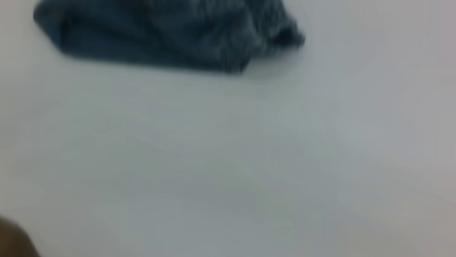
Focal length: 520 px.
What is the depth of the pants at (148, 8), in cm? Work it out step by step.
Actual size ≈ 28.0 cm
Edges: (35, 8), (284, 8)
Size in pixels = 284 − 35 = 249 px
Depth = focal length × actual size ÷ size in pixels = 520 × 28.0 ÷ 249 = 58.5 cm
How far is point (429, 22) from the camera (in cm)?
60.4
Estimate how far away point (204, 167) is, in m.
0.512
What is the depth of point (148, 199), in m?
0.496
